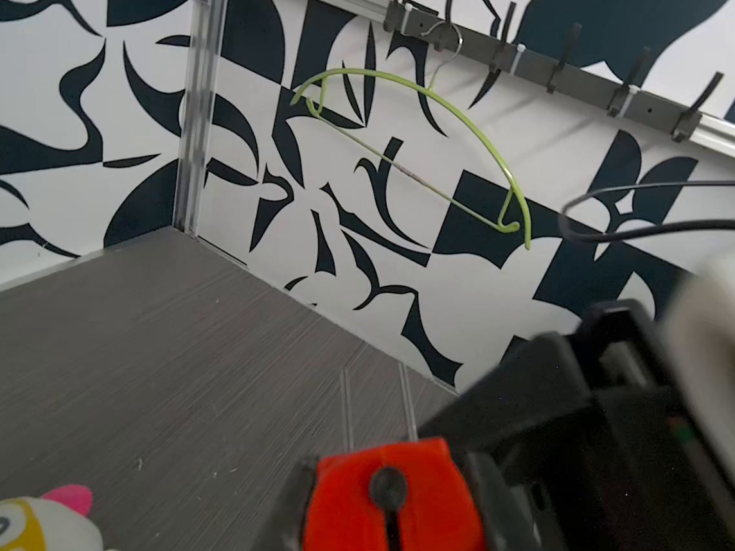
[request] Is the point at column 257, row 47 more remote from the camera than the point at column 250, row 370? True or false?
[reply] true
[request] what is distance between the point at column 257, row 47 and the point at column 227, row 41
Answer in inches.
[reply] 2.4 inches
[request] In this image, is the point at column 340, row 367 over 10 inches away from the camera? True or false?
[reply] true
